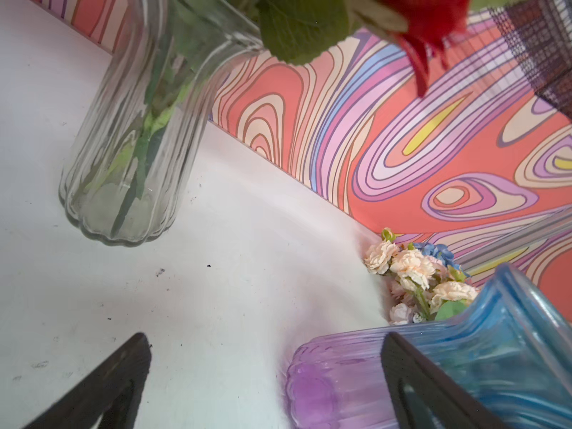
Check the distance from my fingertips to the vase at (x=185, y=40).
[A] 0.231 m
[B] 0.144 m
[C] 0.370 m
[B] 0.144 m
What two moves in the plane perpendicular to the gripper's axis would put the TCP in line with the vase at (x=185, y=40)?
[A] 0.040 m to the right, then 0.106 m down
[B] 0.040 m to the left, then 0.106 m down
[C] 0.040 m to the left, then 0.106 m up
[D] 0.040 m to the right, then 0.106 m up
[C] 0.040 m to the left, then 0.106 m up
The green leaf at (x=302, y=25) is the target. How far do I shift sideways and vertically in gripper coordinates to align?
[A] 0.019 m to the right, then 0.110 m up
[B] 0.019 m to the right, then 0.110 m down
[A] 0.019 m to the right, then 0.110 m up
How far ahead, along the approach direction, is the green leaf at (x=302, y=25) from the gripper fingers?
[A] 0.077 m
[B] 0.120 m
[A] 0.077 m
